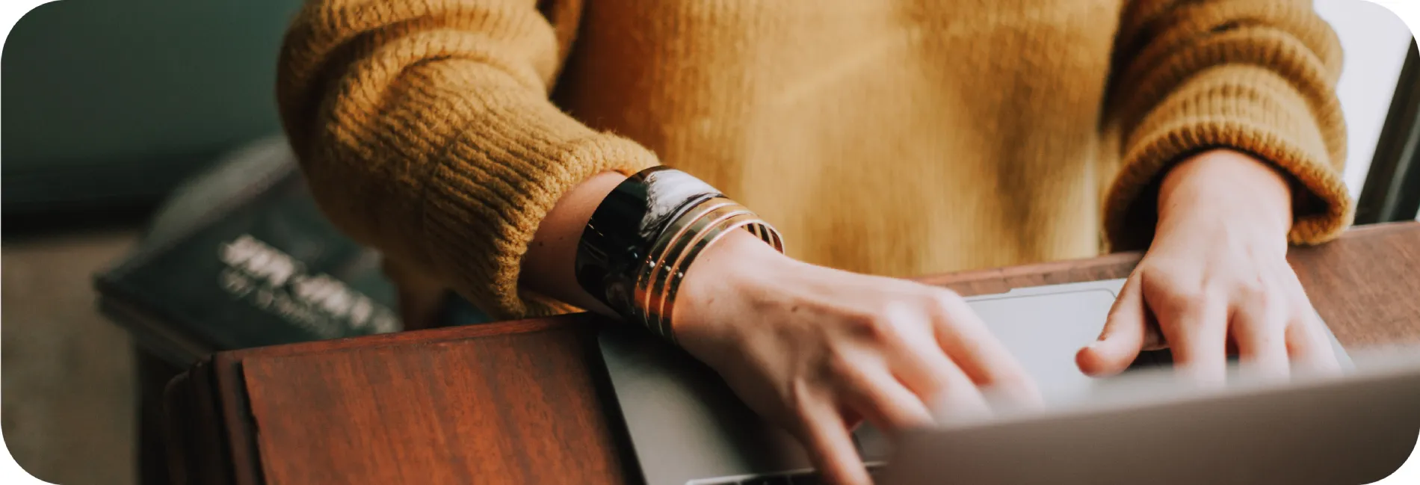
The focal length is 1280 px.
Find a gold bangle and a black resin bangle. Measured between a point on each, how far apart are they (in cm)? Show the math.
Gold bangle: pixel (683, 255), depth ≈ 52.1 cm
Black resin bangle: pixel (632, 232), depth ≈ 52.6 cm
Gap in the image plane ≈ 2.3 cm
Depth gap = 52.6 - 52.1 = 0.5 cm
Straight-line distance = √(gap in the image plane² + depth gap²) = √(2.3² + 0.5²) = 2.4 cm
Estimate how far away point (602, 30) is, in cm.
70.1
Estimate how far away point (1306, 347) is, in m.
0.53
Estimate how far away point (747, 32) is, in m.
0.69
